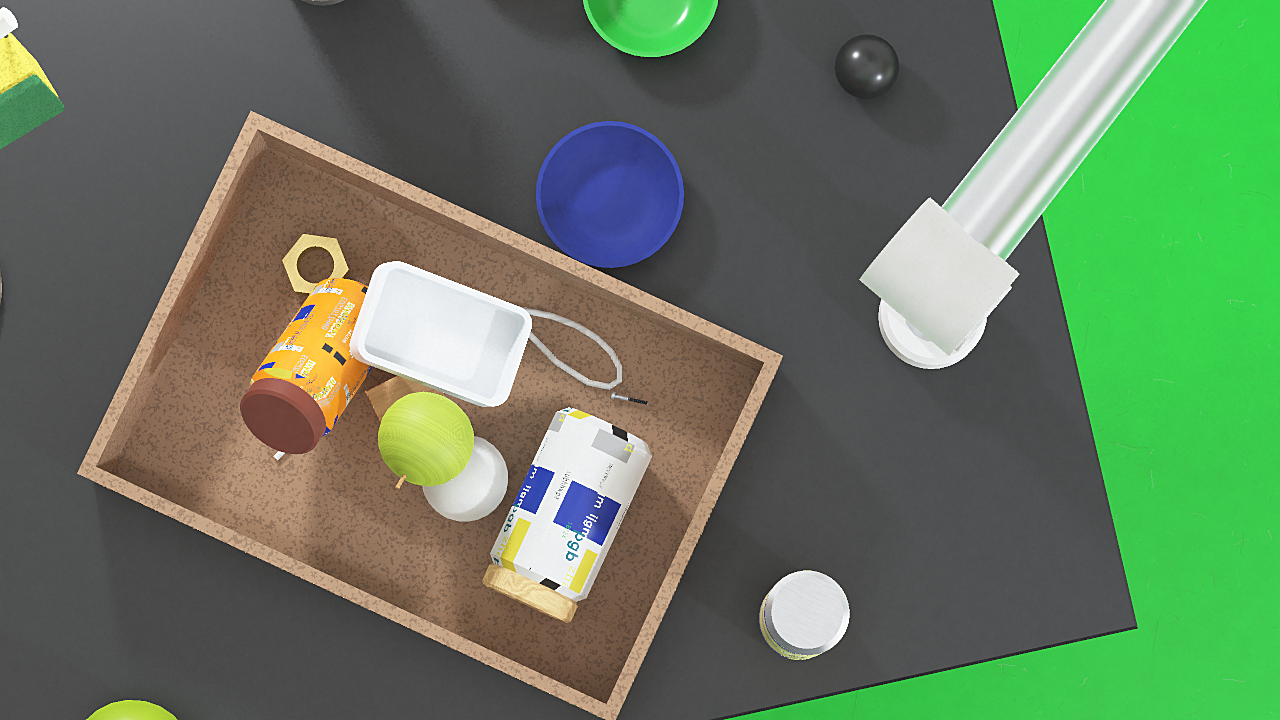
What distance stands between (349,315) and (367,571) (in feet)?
0.578

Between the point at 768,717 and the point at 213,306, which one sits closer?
the point at 213,306

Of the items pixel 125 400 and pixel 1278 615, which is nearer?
pixel 125 400

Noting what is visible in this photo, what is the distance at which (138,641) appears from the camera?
8.384ft

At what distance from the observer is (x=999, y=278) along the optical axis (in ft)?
6.134

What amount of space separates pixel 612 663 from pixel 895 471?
226 millimetres

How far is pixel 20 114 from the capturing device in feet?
7.112

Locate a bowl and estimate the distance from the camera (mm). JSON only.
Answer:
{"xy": [609, 194], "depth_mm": 2582}

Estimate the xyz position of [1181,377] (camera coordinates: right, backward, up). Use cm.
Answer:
(46.8, -334.7, -1.5)

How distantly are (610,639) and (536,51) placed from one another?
0.396 metres

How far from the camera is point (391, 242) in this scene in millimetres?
2579

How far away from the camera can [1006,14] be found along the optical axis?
3.378 m

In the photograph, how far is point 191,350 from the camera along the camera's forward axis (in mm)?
2572

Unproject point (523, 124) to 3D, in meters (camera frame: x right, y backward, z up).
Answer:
(-0.078, -2.590, 0.157)

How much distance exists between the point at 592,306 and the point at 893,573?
0.266 meters

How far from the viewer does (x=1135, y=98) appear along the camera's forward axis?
3371 mm

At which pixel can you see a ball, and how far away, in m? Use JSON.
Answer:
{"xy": [866, 66], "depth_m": 2.552}

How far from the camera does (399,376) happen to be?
2525 millimetres
